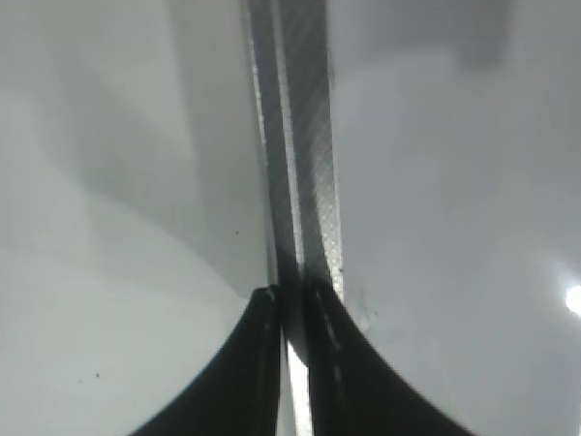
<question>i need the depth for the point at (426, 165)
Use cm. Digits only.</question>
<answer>12.5</answer>
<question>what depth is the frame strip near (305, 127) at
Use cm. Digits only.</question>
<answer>11.7</answer>
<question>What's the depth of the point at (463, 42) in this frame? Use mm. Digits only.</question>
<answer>110</answer>
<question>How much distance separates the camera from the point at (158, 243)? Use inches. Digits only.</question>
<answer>5.0</answer>
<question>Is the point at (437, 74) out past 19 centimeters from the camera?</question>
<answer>No</answer>
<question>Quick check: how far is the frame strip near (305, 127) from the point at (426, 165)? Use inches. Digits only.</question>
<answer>1.3</answer>
